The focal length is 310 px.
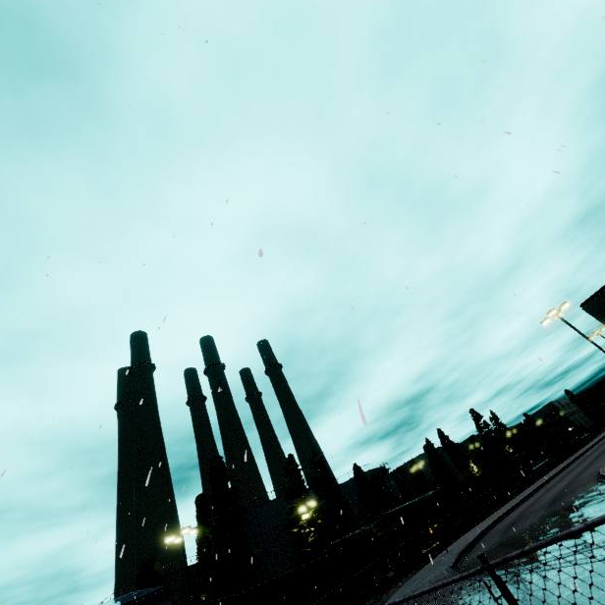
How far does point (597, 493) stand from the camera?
702 inches

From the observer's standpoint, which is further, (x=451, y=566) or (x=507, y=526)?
(x=507, y=526)

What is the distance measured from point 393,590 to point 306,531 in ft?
42.5

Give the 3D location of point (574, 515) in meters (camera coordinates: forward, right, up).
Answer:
(16.06, 13.93, -10.92)

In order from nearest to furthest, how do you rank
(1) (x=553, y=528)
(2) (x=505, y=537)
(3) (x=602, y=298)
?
(1) (x=553, y=528) → (3) (x=602, y=298) → (2) (x=505, y=537)

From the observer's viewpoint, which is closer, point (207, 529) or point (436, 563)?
point (436, 563)

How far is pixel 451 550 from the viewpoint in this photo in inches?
1115

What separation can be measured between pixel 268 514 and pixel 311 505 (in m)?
7.70

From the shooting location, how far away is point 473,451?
7440cm

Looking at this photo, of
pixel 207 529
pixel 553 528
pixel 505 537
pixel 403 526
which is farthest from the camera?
pixel 207 529

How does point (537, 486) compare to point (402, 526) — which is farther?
point (537, 486)

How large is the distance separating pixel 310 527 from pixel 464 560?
19.7 meters

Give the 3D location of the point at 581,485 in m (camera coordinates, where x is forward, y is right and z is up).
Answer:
(23.45, 20.92, -13.73)

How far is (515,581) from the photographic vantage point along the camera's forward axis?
1022 centimetres

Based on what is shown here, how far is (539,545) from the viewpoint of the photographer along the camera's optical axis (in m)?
2.22

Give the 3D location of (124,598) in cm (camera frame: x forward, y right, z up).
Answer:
(2797, -1592, -2649)

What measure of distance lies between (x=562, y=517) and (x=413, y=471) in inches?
1884

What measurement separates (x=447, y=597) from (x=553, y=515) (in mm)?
10967

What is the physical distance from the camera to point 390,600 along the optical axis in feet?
69.7

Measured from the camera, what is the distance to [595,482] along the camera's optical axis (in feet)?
70.7

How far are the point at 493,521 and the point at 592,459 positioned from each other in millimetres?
17477

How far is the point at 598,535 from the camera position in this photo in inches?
432

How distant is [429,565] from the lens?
27241 mm
